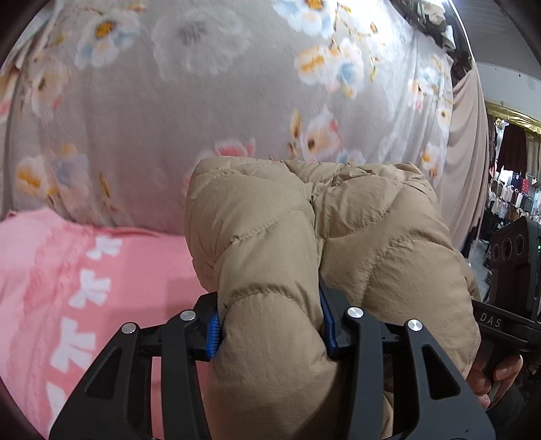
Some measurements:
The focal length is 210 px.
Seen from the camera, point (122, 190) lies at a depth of 42 cm.
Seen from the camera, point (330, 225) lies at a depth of 13 cm.
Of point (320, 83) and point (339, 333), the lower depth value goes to point (339, 333).
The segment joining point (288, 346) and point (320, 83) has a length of 61 cm.
